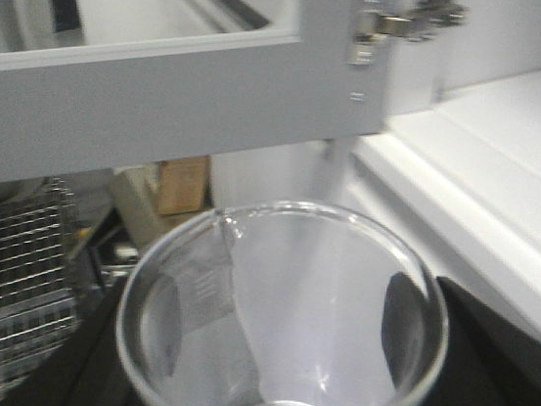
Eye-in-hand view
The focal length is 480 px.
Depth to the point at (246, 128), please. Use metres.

0.385

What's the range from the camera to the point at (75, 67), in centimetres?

32.5

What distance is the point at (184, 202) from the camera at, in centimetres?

118.4

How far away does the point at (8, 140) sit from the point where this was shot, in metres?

0.343

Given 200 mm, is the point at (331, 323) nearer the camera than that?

Yes.

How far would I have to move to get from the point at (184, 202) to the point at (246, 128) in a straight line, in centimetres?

82.4

